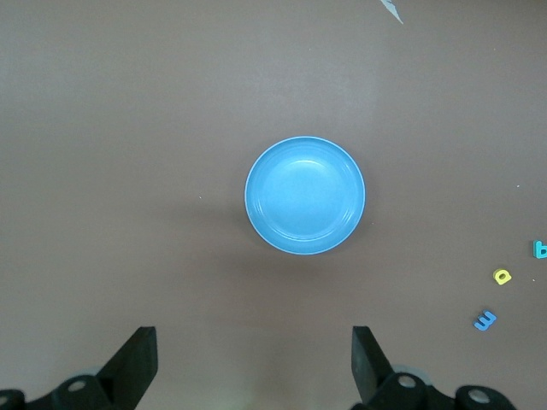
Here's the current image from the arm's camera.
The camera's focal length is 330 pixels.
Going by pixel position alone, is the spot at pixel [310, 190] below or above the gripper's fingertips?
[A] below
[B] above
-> B
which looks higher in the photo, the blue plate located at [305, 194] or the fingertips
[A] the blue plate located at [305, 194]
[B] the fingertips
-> A
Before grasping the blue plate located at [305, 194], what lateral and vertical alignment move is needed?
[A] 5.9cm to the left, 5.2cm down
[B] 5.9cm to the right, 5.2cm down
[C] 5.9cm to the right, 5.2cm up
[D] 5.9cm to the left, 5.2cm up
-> C
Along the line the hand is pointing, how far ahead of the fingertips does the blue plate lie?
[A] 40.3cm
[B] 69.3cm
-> A
